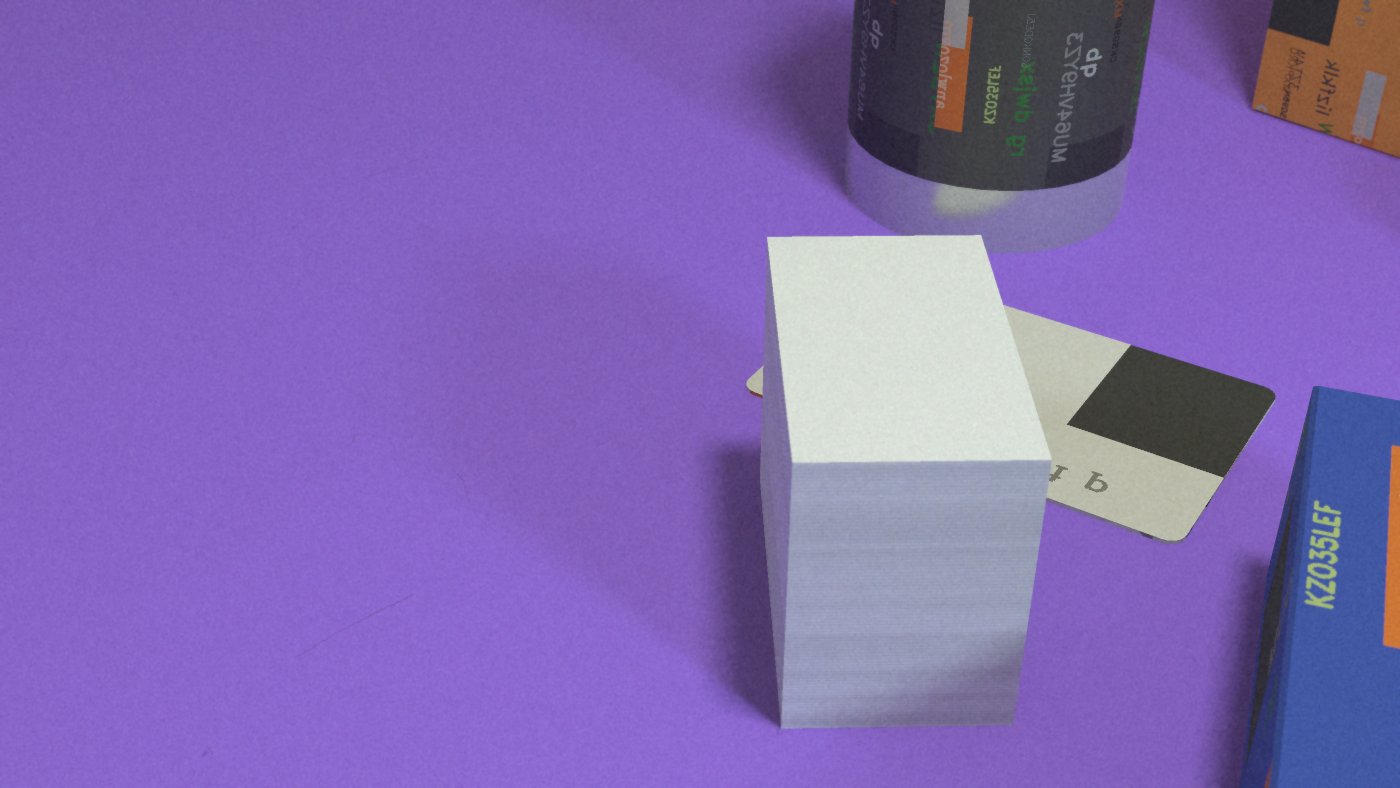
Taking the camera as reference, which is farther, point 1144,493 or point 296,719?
point 1144,493

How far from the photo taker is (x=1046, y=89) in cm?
35.2

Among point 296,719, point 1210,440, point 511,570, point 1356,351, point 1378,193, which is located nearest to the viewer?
point 296,719

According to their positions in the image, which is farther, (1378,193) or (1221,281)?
(1378,193)

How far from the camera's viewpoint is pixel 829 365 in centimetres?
24.9

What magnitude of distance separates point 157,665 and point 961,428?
128 millimetres

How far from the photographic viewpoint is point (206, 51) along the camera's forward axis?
0.458 m

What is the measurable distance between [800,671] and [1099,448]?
90 mm

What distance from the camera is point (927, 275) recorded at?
0.270 meters

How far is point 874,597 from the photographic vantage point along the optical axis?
24.4 centimetres

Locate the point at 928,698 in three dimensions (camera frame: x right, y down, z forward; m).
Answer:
(0.033, 0.044, 0.255)

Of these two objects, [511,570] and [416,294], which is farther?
[416,294]

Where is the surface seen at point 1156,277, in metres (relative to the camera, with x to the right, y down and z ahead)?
(0.095, -0.024, 0.365)

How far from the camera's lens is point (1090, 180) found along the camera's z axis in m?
0.370

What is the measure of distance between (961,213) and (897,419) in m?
0.140

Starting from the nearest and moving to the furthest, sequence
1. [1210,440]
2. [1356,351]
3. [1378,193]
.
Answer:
[1210,440]
[1356,351]
[1378,193]

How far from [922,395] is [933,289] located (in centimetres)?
2.9

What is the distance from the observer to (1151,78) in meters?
0.447

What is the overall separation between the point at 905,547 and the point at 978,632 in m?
0.019

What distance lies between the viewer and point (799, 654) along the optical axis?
0.250 meters

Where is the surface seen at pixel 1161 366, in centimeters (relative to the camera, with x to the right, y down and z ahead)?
(8.8, -0.5, 33.6)

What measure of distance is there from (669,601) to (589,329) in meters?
0.083

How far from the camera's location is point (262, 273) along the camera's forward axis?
0.365m
